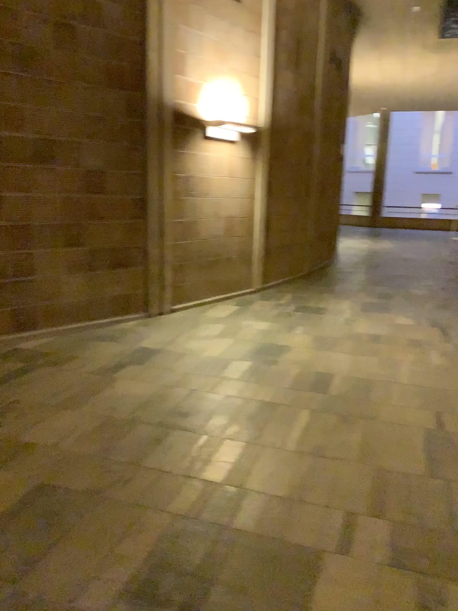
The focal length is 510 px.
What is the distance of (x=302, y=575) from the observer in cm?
194

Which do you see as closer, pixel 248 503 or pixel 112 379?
pixel 248 503

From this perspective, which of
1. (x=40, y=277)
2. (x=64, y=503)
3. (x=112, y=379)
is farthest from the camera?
(x=40, y=277)

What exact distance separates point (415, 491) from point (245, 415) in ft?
3.82

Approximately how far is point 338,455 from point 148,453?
3.48 ft

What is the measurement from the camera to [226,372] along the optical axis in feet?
13.5

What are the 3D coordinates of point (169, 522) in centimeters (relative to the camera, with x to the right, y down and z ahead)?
(-26, 98, 223)

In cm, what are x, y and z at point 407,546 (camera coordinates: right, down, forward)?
(75, 103, 212)

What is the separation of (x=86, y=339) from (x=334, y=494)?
313cm

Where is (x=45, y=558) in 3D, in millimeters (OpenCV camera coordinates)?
(-716, 1017, 1993)

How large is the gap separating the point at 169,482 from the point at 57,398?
4.43ft

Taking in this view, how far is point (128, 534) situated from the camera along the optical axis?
214 centimetres

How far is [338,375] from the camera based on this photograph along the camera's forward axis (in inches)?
162

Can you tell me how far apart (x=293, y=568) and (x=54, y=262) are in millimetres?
3797

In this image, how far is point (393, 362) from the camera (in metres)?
4.46

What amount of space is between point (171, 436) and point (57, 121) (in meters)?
3.24

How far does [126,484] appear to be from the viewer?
8.23 ft

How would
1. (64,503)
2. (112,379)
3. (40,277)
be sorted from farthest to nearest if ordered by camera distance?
(40,277)
(112,379)
(64,503)

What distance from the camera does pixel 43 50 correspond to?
4516 millimetres

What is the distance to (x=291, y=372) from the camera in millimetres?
4145

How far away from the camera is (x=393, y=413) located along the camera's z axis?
3.43 meters

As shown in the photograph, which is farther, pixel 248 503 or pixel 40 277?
pixel 40 277
